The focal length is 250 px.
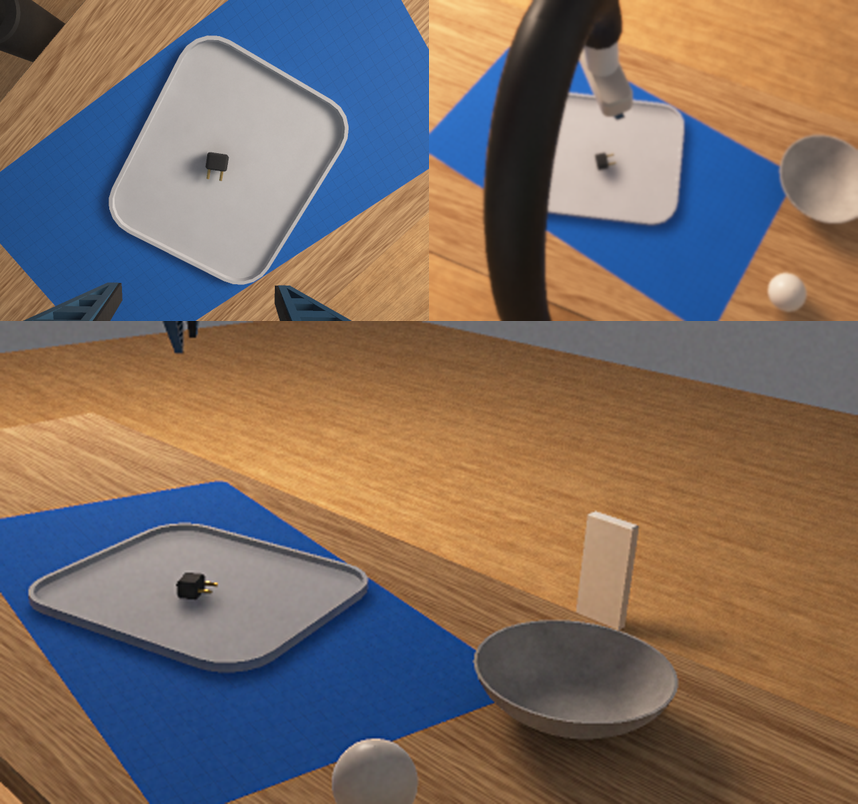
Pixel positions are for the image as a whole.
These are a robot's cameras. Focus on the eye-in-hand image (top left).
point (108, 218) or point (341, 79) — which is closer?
point (341, 79)

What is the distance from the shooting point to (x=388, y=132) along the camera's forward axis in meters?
0.379

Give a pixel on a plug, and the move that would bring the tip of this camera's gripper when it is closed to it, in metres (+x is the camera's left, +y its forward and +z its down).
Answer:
[216,163], offset (-0.010, 0.260, -0.047)

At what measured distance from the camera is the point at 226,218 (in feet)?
1.282

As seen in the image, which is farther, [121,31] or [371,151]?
[371,151]

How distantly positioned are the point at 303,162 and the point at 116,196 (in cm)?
29.0

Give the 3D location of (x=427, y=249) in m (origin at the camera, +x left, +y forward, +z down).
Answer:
(-1.015, 1.195, 0.427)

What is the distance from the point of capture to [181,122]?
0.370m

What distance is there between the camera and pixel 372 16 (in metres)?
0.356

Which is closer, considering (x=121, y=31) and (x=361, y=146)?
(x=121, y=31)

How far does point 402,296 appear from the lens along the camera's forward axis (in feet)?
4.023

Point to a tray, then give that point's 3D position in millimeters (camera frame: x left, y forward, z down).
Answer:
(260, 145), at (-69, 376, -23)

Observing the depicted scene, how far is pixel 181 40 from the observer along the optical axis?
358mm

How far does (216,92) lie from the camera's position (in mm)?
365

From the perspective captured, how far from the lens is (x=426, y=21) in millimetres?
358

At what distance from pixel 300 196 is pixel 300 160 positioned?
2.18 inches

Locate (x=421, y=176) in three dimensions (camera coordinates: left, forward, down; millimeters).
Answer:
(-322, 389, 25)

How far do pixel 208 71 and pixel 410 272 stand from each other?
56.82 inches

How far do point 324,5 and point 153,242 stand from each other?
16.86 inches
